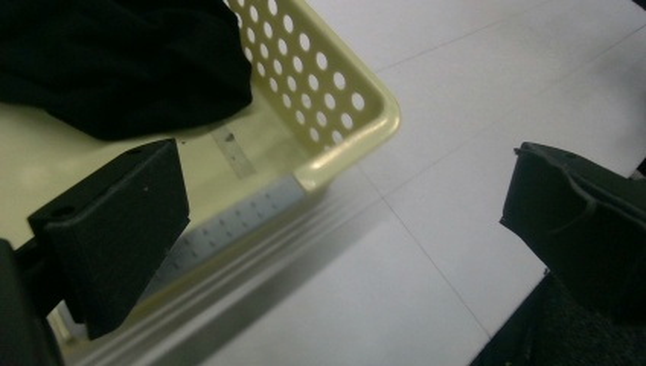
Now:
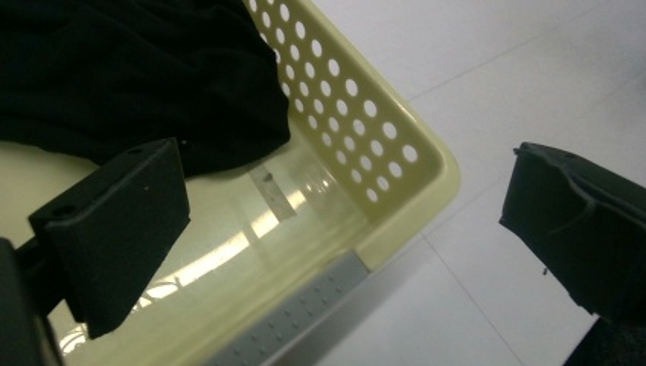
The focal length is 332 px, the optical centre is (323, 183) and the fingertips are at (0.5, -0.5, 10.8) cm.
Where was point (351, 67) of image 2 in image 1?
[303, 22]
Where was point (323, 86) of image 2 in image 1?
[280, 44]
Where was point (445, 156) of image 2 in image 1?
[389, 101]
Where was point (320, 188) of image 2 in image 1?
[281, 149]
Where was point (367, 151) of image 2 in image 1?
[322, 106]
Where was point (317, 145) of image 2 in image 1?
[279, 108]
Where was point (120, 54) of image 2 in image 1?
[78, 8]
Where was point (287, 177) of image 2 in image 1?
[249, 138]
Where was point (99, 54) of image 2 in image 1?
[57, 6]
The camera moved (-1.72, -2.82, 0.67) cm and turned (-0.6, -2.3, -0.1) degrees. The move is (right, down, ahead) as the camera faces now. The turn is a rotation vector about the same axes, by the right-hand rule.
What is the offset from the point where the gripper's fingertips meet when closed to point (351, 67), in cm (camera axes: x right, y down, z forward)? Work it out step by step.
Same point in image 1: (303, 22)
Lens distortion: small
Corrected for the turn = (303, 22) rotated by (0.6, 2.3, 0.1) degrees = (317, 18)
Shift in y = 18 - 67 = -49 px
Pixels from centre = 18 - 183 = -165 px
Depth = (focal length * move down - pixels from centre * move ahead) / shift = (332 * (-2.82) - (-165) * 0.67) / (-49) = (-936.24 - (-110.55)) / (-49) = -825.69 / (-49) = 16.9 cm
Right of the camera = (x - centre x) * depth / focal length = (351 - 323) * 16.9 / 332 = 1.4 cm
Down from the camera = (y - centre y) * depth / focal length = (67 - 183) * 16.9 / 332 = -5.9 cm
From the fingertips = (right, down, depth) - fingertips = (1.4, -5.9, 16.9) - (0.5, -0.5, 10.8) = (0.9, -5.4, 6.1) cm
Between the fingers? no
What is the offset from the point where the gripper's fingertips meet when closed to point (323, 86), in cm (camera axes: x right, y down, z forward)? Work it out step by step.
Same point in image 1: (280, 44)
Lens distortion: small
Corrected for the turn = (280, 44) rotated by (0.6, 2.3, 0.1) degrees = (294, 40)
Shift in y = 40 - 86 = -46 px
Pixels from centre = 40 - 183 = -143 px
Depth = (focal length * move down - pixels from centre * move ahead) / shift = (332 * (-2.82) - (-143) * 0.67) / (-46) = (-936.24 - (-95.81)) / (-46) = -840.43 / (-46) = 18.3 cm
Right of the camera = (x - centre x) * depth / focal length = (323 - 323) * 18.3 / 332 = 0.0 cm
Down from the camera = (y - centre y) * depth / focal length = (86 - 183) * 18.3 / 332 = -5.3 cm
From the fingertips = (right, down, depth) - fingertips = (0.0, -5.3, 18.3) - (0.5, -0.5, 10.8) = (-0.5, -4.8, 7.5) cm
Between the fingers? no
